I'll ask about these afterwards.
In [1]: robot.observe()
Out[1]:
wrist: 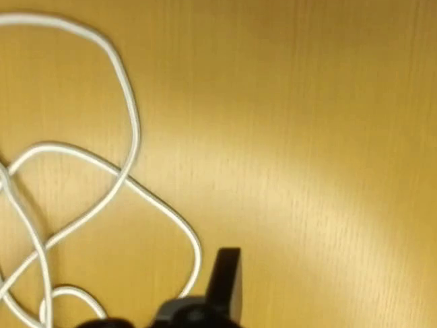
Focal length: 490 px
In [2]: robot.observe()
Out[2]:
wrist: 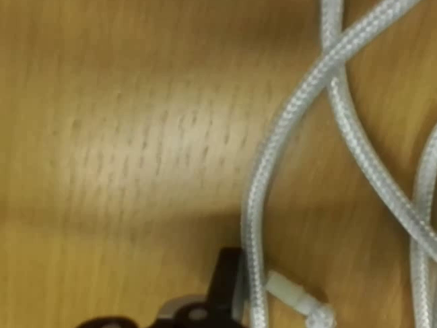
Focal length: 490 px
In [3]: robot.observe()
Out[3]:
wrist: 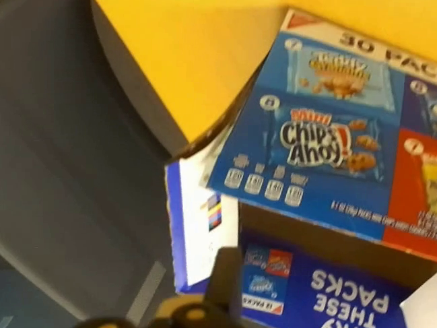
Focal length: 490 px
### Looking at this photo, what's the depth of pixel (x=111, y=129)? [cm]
76.1

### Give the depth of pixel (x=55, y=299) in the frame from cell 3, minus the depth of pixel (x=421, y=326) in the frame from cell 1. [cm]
21.9

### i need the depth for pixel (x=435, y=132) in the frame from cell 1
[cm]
41.1

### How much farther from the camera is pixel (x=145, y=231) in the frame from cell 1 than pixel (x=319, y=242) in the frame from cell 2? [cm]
28.1

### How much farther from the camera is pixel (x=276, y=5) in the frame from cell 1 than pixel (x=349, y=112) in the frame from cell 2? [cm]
25.3

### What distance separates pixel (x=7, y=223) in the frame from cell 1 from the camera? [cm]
44.0

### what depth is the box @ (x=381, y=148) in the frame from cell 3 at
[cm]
36.7

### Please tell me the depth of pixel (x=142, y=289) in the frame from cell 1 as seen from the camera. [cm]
45.3

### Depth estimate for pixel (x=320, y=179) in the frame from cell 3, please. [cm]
33.7

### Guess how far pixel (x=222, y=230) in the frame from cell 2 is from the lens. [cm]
16.5

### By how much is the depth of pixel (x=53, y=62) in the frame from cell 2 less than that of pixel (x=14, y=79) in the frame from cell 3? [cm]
44.6

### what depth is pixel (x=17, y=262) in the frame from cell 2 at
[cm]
18.2

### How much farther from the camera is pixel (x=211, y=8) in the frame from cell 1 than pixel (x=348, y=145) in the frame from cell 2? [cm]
25.3

